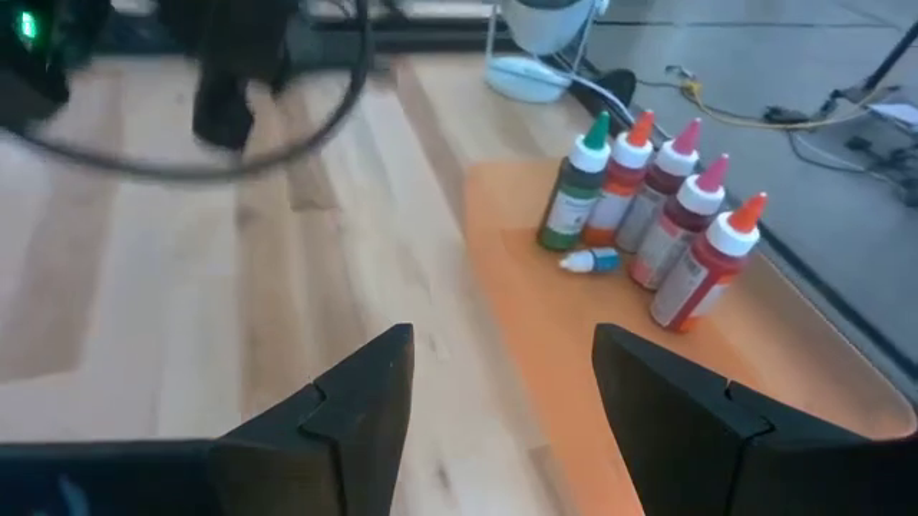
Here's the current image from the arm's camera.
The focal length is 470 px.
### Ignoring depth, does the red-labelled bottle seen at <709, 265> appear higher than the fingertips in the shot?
Yes.

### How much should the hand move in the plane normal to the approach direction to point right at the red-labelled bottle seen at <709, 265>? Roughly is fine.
Right 150 millimeters and down 53 millimeters.

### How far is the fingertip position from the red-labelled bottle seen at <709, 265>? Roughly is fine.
244 millimeters.

